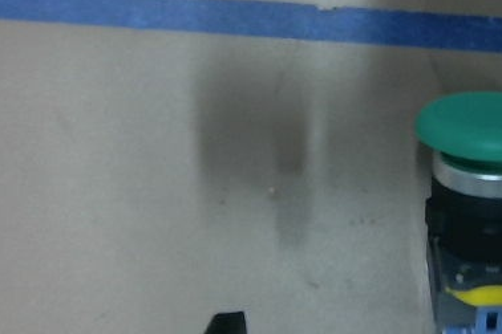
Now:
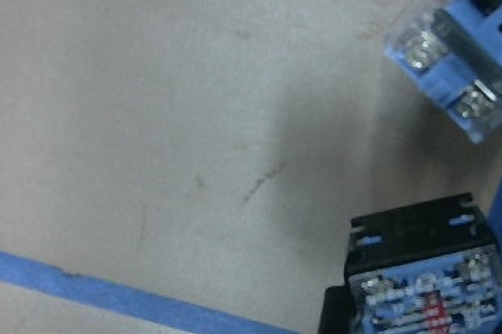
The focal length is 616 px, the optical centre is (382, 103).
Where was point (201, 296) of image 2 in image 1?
[468, 4]
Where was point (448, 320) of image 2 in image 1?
out of view
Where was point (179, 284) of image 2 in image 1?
out of view
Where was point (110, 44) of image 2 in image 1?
out of view
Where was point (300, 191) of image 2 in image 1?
out of view
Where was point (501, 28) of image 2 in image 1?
out of view
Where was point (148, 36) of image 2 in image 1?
out of view
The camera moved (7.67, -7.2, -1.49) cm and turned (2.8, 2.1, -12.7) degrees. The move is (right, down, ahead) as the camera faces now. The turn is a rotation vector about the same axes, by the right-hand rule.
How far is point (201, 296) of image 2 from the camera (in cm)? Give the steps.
Same point in image 1: (468, 4)
Lens distortion: small
With the camera's turn undone = (468, 4) rotated by (-2.8, -2.1, 12.7) degrees = (461, 53)
Disparity in x = 461 - 201 = 260 px
Pixels from centre = 461 - 382 = 79 px
Depth = (focal length · move right - pixels from centre · move ahead) / disparity = (616 · 7.67 - 79 · (-1.49)) / 260 = (4724.72 - (-117.71)) / 260 = 4842.43 / 260 = 18.6 cm
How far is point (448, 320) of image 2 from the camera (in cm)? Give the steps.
Same point in image 1: out of view, so can't triangulate
Estimated depth ≈ 13.4 cm
